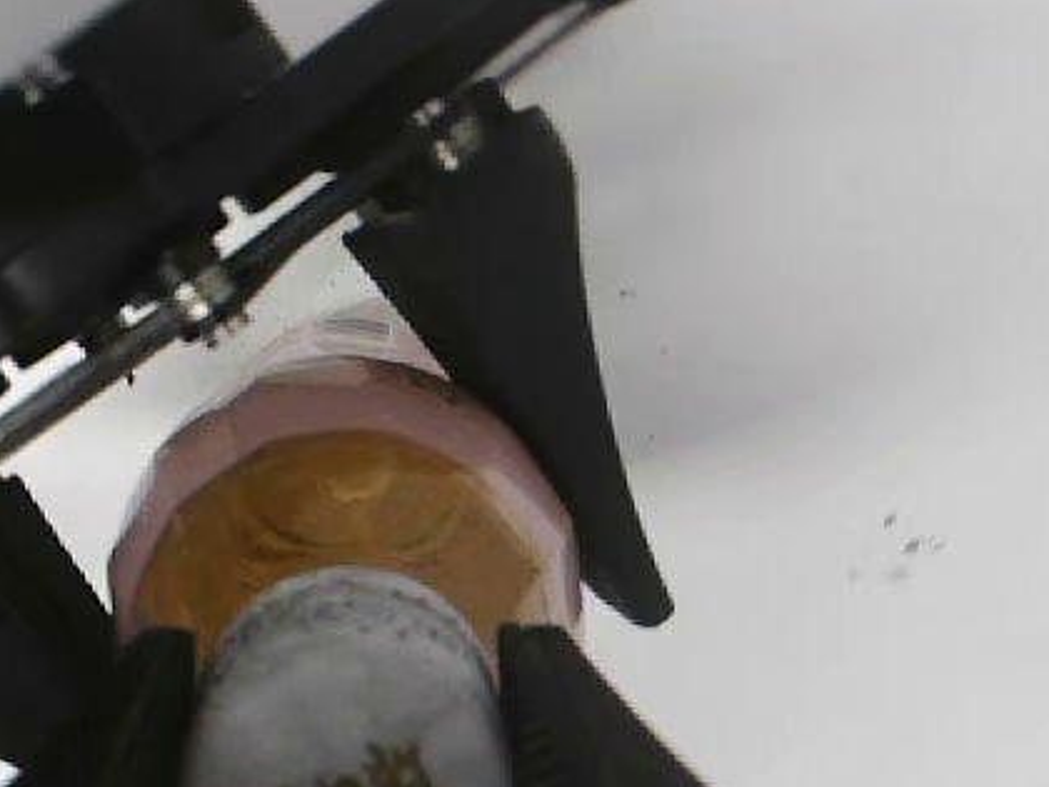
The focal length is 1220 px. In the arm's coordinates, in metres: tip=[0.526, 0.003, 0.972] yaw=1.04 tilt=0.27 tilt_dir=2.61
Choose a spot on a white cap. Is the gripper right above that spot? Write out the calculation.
White cap: pixel (345, 765)
Going straight down, the gripper lands at: (351, 725)
Gap right in the picture ≈ -0.001 m
Gap up in the picture ≈ 0.005 m, after correcting for the viewing angle (in raw pixels, the point is below the landing spot)
Picture right, in the arm's axes = (cos(yaw), sin(yaw)) = (cos(1.04), sin(1.04)) = (0.506, 0.862)
Picture up, in the arm's axes = (-sin(yaw), cos(yaw)) = (-0.862, 0.506)
Move = gap right * picture right + gap up * picture up = -0.001 * (0.506, 0.862) + 0.005 * (-0.862, 0.506) = (-0.005, 0.002) m
New position = tip + move = (0.526, 0.003) + (-0.005, 0.002) = (0.521, 0.005) m
Distance to move = sqrt((-0.005)^2 + 0.002^2) = 0.005 m
Lined up (within 0.02 m)? 0.005 < 0.02, so yes
